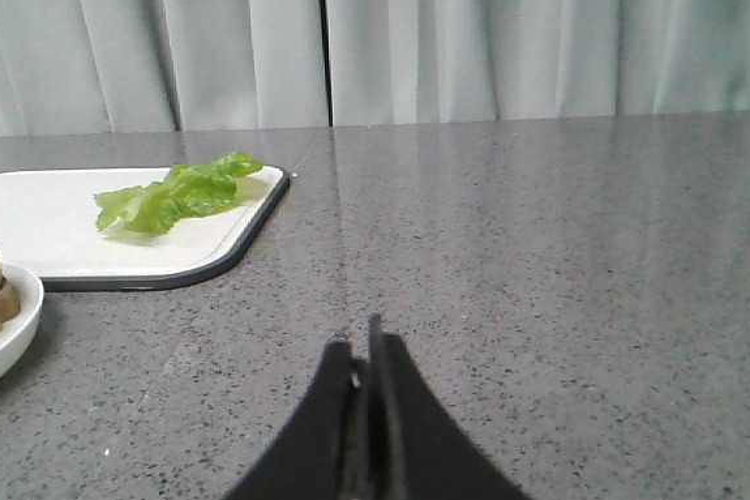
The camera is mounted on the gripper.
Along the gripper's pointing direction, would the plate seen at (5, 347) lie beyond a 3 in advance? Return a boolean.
True

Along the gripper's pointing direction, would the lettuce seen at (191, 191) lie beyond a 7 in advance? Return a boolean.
True

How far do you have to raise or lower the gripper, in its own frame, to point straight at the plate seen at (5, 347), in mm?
93 mm down.

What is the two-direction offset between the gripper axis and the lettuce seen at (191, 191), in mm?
134 mm to the left / 92 mm down.

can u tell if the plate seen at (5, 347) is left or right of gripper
Left.

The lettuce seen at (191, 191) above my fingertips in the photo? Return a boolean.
True.

